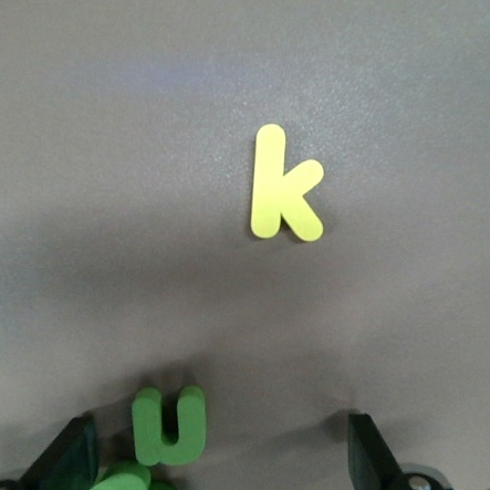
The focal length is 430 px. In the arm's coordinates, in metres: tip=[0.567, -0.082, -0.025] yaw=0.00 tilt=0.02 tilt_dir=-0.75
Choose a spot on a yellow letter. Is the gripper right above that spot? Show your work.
Yellow letter: at (279, 193)
Where the gripper would land: (222, 423)
Error right in the picture ≈ 0.020 m
Error up in the picture ≈ 0.085 m
Picture right, in the arm's axes = (cos(yaw), sin(yaw)) = (cos(0.00), sin(0.00)) = (1.000, 0.000)
Picture up, in the arm's axes = (-sin(yaw), cos(yaw)) = (0.000, 1.000)
Move = error right × picture right + error up × picture up = 0.020 × (1.000, 0.000) + 0.085 × (0.000, 1.000) = (0.020, 0.085) m
Target = tip + move = (0.567, -0.082) + (0.020, 0.085) = (0.587, 0.003) m
Distance to move = √(0.020² + 0.085²) = 0.087 m
Lined up (within 0.02 m)? 0.087 ≥ 0.02, so no
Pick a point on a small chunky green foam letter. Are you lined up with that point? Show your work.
Small chunky green foam letter: at (156, 445)
Where the gripper would land: (222, 423)
Error right in the picture ≈ -0.021 m
Error up in the picture ≈ 0.005 m, ignoring height (the point only appears below the landing spot because of the viewpoint)
Picture right, in the arm's axes = (cos(yaw), sin(yaw)) = (cos(0.00), sin(0.00)) = (1.000, 0.000)
Picture up, in the arm's axes = (-sin(yaw), cos(yaw)) = (0.000, 1.000)
Move = error right × picture right + error up × picture up = -0.021 × (1.000, 0.000) + 0.005 × (0.000, 1.000) = (-0.021, 0.005) m
Target = tip + move = (0.567, -0.082) + (-0.021, 0.005) = (0.546, -0.077) m
Distance to move = √((-0.021)² + 0.005²) = 0.022 m
Lined up (within 0.02 m)? 0.022 ≥ 0.02, so no
